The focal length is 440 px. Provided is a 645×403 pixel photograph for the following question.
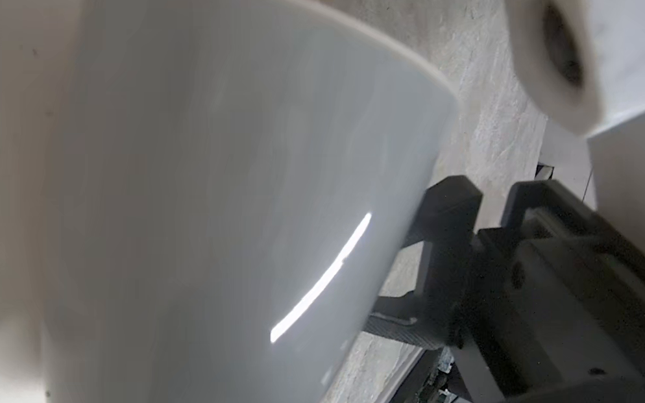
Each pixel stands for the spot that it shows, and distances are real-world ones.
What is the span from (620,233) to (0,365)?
0.175m

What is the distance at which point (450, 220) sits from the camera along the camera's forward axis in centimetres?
16.4

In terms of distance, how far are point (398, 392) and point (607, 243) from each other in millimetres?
277

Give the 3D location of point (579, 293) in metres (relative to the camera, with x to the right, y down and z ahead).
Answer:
(0.062, 0.023, 0.122)

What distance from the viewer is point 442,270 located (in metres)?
0.173

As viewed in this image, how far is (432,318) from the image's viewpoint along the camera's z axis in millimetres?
182

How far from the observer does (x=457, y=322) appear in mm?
183

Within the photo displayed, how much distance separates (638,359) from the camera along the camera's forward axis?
0.340 feet

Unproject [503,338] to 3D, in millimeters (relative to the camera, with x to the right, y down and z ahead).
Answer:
(61, 46, 162)

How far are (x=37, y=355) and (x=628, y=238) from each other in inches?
6.56

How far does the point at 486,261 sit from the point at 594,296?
0.169 ft

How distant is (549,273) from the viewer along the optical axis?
13.1 cm

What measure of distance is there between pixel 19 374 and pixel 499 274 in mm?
158

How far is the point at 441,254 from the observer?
17.0cm

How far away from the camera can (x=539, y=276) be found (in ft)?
0.445

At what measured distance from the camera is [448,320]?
0.604 feet

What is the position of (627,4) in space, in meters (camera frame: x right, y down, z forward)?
(0.047, -0.028, 0.088)
